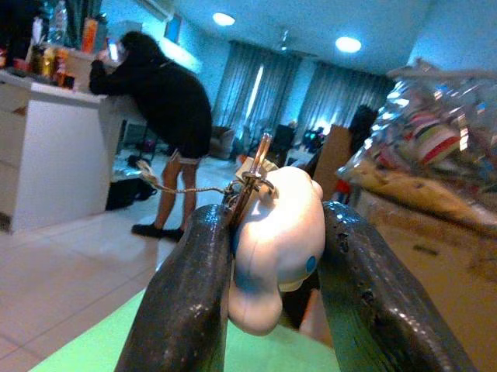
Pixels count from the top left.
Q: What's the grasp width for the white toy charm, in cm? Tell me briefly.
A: The white toy charm: about 2.1 cm.
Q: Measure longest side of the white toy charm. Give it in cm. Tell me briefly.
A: About 4.4 cm.
